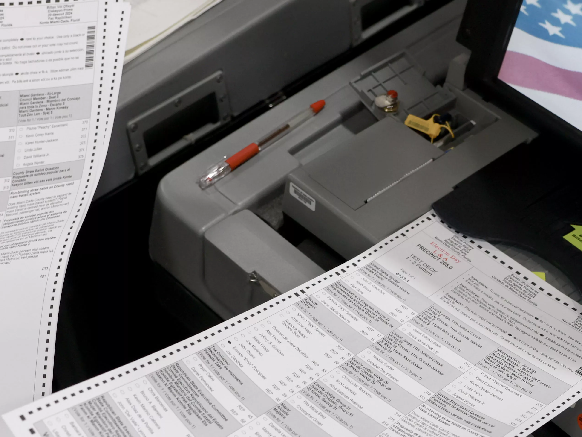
1. Which has the larger distance to the camera, the ballot paper at (312,411) or the pen at (256,147)?
the pen
2. Depth ordering question: pixel (92,328) in front of pixel (461,329) relative to the camera? Reply YES or NO.
NO
3. Please give distance of pixel (16,294) from the ballot paper at (312,411). In millimetres, please.
around 229 millimeters
4. Distance between the pen at (256,147) and pixel (461,329) please
In millimetres, please.
around 236 millimeters
5. So how far away from us is pixel (477,294) in this picture, in millimetres?
around 957 millimeters
